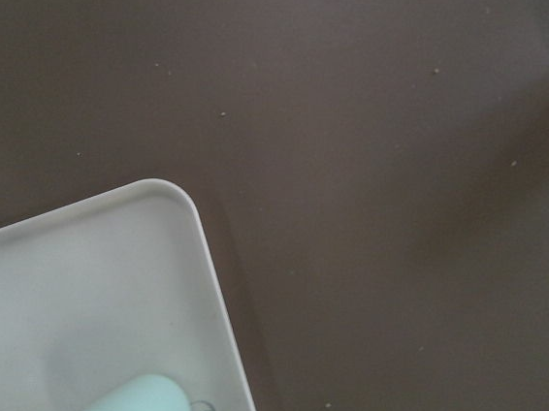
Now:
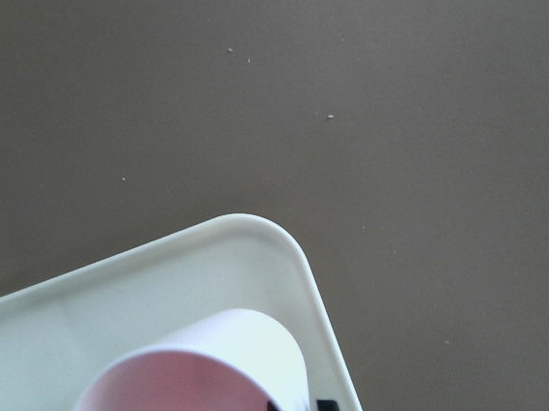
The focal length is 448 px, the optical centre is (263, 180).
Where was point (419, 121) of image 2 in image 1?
[283, 119]
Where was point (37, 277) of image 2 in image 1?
[13, 222]
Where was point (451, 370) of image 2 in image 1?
[296, 292]
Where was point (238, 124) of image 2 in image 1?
[158, 117]
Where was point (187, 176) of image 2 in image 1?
[122, 153]
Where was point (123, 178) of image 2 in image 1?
[77, 153]
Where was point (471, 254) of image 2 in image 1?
[313, 212]
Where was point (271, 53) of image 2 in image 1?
[183, 68]
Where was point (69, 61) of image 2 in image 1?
[42, 69]
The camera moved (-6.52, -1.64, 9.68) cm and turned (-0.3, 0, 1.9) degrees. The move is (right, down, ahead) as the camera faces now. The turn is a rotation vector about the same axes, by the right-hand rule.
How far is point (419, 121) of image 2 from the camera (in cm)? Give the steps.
In image 1: (283, 119)
Lens distortion: small
Without the rotation = (283, 119) rotated by (0.3, 0, -1.9) degrees = (281, 116)
Parallax in x = 281 − 419 = -138 px
Pixels from centre = 281 − 263 = 18 px
Depth = (focal length × move right − pixels from centre × move ahead) ÷ parallax = (448 × (-6.52) − 18 × 9.68) ÷ (-138) = (-2920.96 − 174.24) ÷ (-138) = -3095.2 ÷ (-138) = 22.4 cm
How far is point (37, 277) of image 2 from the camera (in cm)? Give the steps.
In image 1: (13, 222)
Lens distortion: small
Without the rotation = (13, 222) rotated by (0.3, 0, -1.9) degrees = (15, 228)
Parallax in y = 228 − 277 = -49 px
Pixels from centre = 228 − 180 = 48 px
Depth = (focal length × move down − pixels from centre × move ahead) ÷ parallax = (448 × (-1.64) − 48 × 9.68) ÷ (-49) = (-734.72 − 464.64) ÷ (-49) = -1199.36 ÷ (-49) = 24.5 cm
